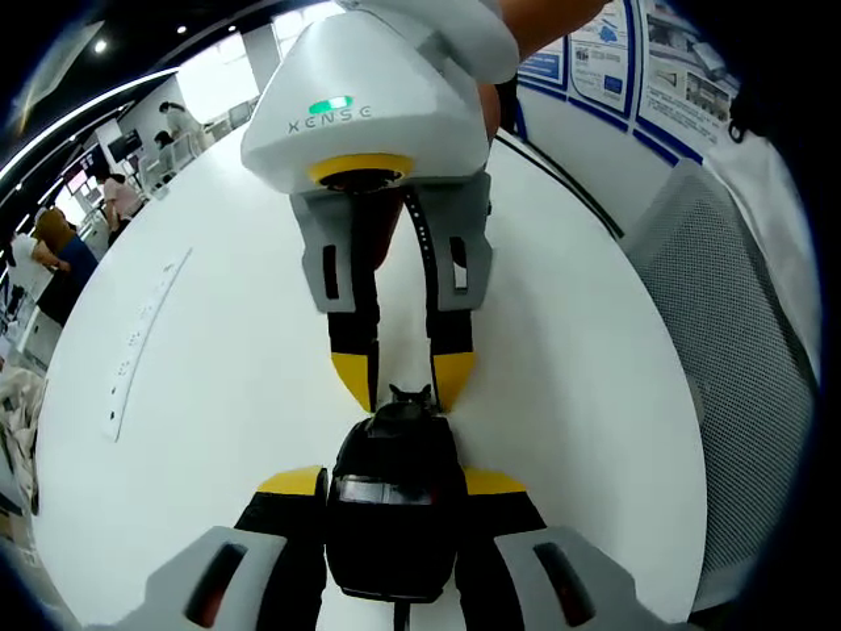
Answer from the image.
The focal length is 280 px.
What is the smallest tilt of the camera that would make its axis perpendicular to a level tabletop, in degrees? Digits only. 36
